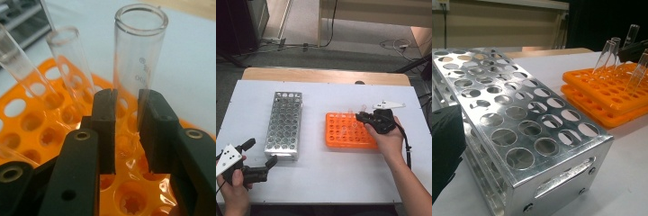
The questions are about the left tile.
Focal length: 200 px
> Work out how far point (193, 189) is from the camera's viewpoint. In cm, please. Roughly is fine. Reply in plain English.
Around 7 centimeters.
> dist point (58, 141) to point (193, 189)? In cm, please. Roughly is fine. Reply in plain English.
Close to 10 centimeters.
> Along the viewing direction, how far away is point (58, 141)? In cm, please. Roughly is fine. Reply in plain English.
Approximately 14 centimeters.
